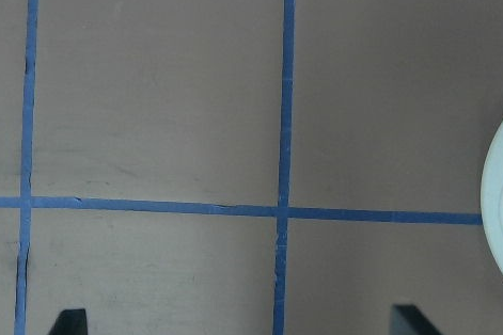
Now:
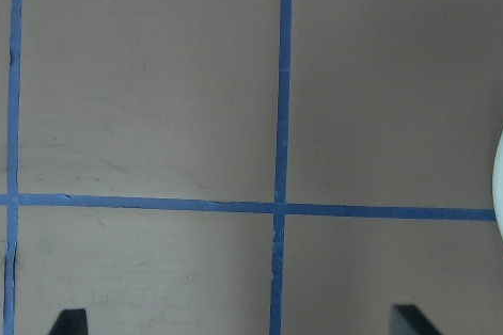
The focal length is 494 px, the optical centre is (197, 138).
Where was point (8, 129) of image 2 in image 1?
[22, 135]
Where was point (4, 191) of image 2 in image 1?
[18, 194]
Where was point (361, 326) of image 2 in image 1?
[361, 328]
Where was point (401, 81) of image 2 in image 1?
[399, 91]
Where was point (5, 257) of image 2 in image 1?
[18, 258]
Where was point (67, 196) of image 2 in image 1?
[78, 199]
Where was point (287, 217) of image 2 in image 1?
[290, 220]
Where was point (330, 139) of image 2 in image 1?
[331, 145]
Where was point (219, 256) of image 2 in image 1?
[224, 258]
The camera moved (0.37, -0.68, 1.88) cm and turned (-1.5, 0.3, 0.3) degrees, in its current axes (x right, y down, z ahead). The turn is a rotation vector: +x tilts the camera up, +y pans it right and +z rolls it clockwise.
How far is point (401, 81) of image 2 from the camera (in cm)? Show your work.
Match in image 1: (399, 91)
Lens distortion: small
With the camera's turn undone = (399, 91) rotated by (1.5, -0.3, -0.3) degrees = (396, 77)
Parallax in x = 396 − 401 = -5 px, too small to triangulate
Depth by eye ≈ 42.8 cm
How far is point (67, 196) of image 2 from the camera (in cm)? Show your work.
Match in image 1: (78, 199)
Lens distortion: small
With the camera's turn undone = (78, 199) rotated by (1.5, -0.3, -0.3) degrees = (76, 187)
Parallax in x = 76 − 67 = 9 px, too small to triangulate
Depth by eye ≈ 44.7 cm
